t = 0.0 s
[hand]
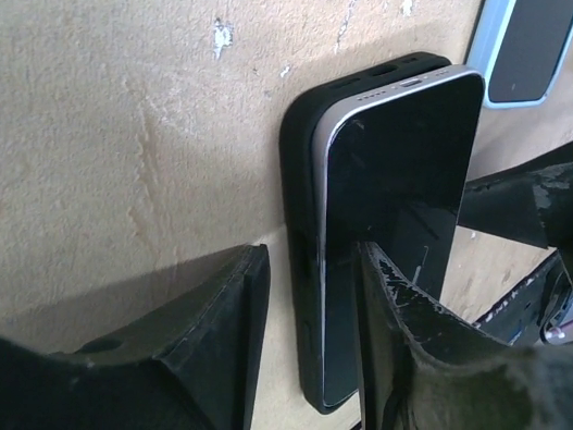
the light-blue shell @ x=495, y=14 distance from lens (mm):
181
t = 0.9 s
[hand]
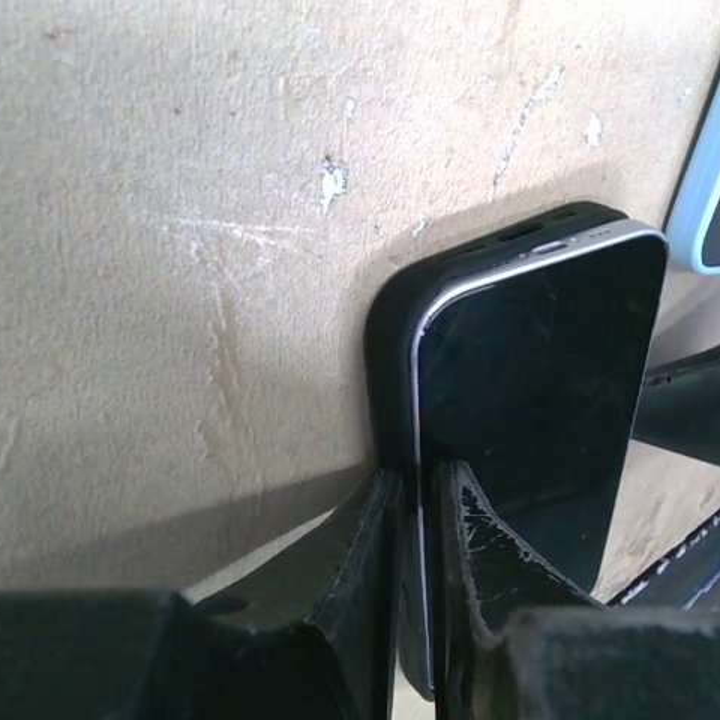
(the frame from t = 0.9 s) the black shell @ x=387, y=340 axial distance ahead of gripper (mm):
7
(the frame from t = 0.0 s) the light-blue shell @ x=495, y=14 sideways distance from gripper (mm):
right by 70
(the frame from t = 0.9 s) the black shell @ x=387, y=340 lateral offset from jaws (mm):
left by 5
